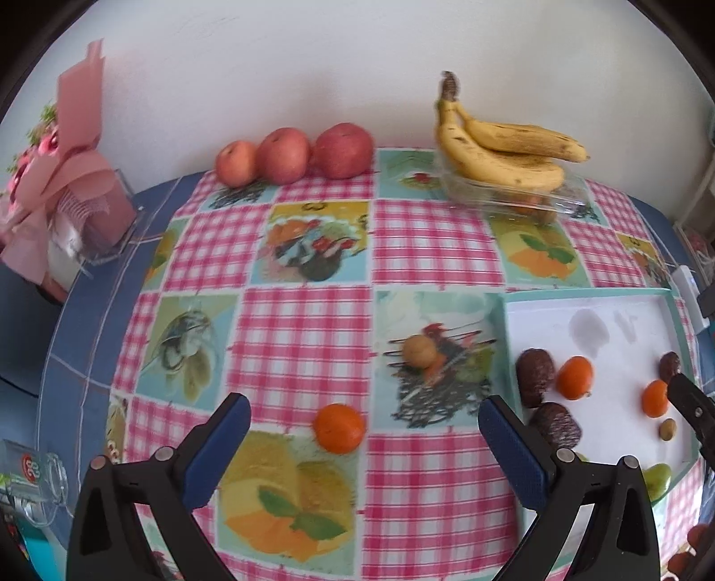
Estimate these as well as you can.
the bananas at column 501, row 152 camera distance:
246 millimetres
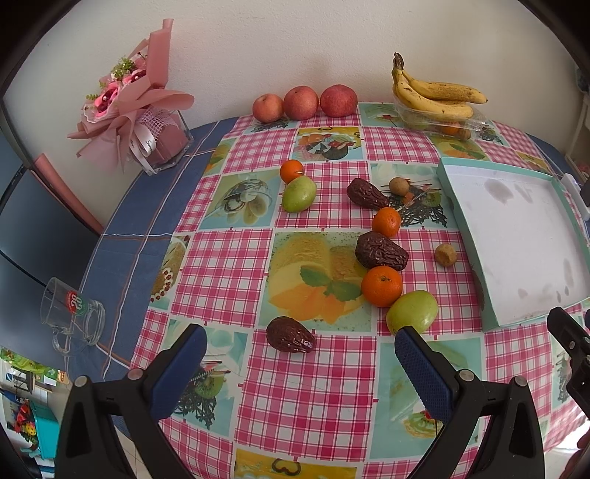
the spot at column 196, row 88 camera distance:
420 millimetres
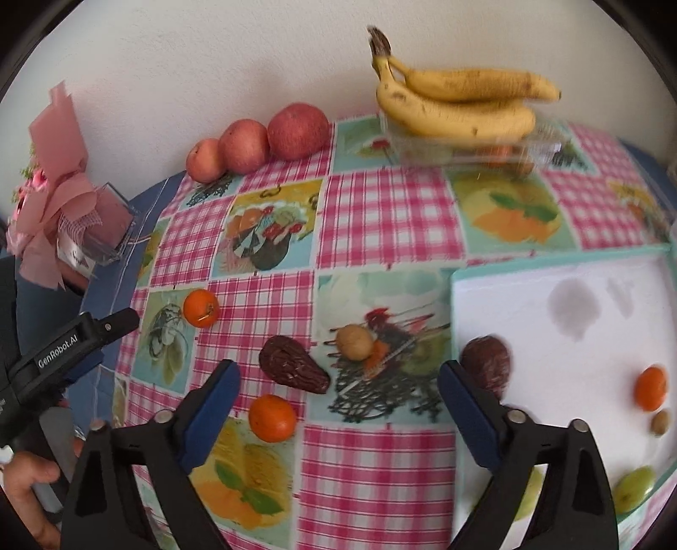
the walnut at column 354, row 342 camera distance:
165 millimetres
